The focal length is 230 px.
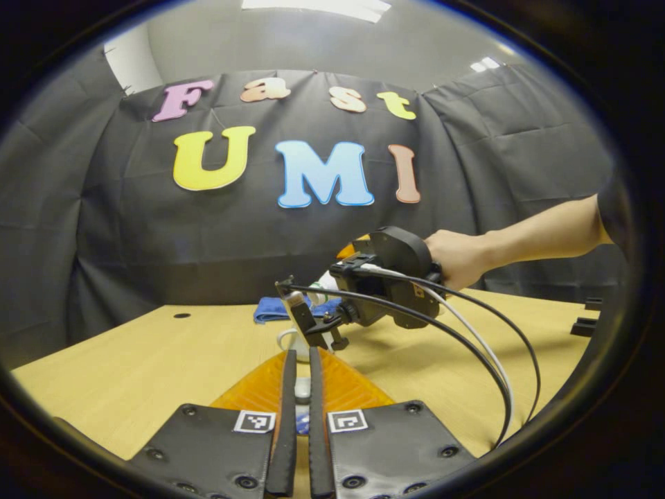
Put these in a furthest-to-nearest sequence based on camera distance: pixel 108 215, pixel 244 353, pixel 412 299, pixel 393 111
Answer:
pixel 393 111 → pixel 108 215 → pixel 244 353 → pixel 412 299

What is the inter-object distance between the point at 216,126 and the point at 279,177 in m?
0.41

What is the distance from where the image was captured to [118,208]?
539 millimetres

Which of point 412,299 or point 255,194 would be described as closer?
point 412,299

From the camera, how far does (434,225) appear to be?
0.94 meters

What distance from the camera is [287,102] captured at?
31.36 inches

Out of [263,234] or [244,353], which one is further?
[263,234]

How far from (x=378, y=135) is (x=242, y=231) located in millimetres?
770

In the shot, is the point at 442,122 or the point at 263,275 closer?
the point at 263,275

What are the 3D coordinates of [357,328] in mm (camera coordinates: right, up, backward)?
(61, -204, -475)

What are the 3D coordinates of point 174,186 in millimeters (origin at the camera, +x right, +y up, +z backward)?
(-565, 273, -630)

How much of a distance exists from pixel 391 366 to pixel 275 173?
759 mm

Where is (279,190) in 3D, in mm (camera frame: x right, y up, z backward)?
(-184, 240, -751)

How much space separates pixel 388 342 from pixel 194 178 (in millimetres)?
828

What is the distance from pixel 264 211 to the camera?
2.404 ft

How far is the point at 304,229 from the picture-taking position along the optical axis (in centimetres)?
76.5

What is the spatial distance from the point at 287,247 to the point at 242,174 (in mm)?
349

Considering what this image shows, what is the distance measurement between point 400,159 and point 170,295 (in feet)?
3.83

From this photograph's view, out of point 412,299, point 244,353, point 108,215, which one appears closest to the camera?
point 412,299

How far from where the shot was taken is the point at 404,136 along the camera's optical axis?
932 mm

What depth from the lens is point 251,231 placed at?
2.356 ft

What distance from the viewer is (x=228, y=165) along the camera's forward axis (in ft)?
2.28

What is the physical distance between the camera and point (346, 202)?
806 millimetres
